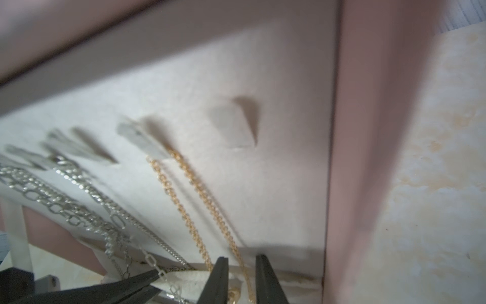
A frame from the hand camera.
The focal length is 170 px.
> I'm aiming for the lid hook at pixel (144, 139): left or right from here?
Pretty sure it's left.
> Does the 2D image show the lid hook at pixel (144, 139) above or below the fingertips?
The lid hook at pixel (144, 139) appears above the fingertips in the 2D image.
